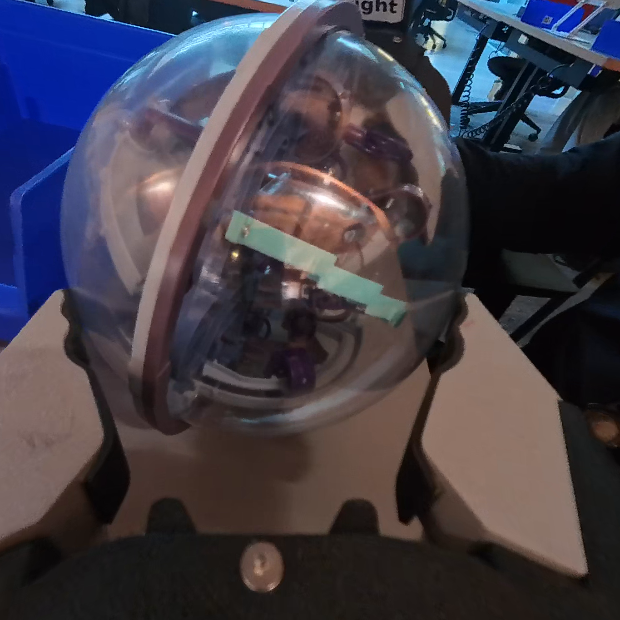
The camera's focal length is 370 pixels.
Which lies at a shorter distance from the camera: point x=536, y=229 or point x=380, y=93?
point x=380, y=93

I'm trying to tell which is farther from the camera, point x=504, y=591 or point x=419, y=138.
point x=419, y=138

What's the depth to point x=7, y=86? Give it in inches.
12.9 inches

